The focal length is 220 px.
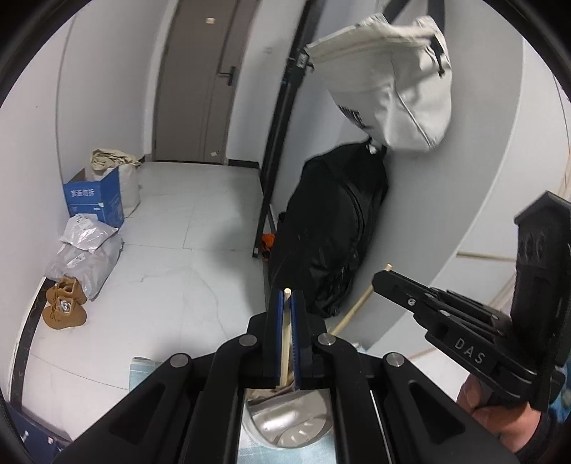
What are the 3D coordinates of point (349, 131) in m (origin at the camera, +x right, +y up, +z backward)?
(0.186, 0.323, -0.559)

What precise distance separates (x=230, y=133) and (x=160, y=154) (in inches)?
31.90

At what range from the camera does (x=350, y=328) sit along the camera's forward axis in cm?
52.0

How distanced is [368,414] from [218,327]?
0.866 meters

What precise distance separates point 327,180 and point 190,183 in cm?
162.6

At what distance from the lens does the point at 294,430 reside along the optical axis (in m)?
0.183

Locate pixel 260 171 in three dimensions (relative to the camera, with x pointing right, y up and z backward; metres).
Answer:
(-0.258, 0.752, -2.195)

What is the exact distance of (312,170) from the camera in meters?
0.471

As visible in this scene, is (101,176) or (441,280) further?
(101,176)

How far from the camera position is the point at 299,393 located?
0.212 m

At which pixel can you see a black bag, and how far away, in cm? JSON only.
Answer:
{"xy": [332, 228], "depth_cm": 39.6}

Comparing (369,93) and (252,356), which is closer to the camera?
(252,356)

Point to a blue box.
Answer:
(96, 200)

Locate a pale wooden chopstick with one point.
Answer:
(286, 336)

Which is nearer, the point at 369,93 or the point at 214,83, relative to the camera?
the point at 369,93

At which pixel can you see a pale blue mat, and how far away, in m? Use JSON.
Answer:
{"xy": [143, 371], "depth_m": 0.263}

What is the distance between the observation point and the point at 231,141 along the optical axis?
211.0 centimetres

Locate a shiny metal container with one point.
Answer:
(286, 425)

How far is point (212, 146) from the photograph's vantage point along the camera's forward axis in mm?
2098

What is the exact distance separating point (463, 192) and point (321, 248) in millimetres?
280

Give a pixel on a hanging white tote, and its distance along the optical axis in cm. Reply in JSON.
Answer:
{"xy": [393, 79], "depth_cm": 20.4}

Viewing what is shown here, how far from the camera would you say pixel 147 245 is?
105.0 centimetres

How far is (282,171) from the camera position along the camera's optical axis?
125.2 cm
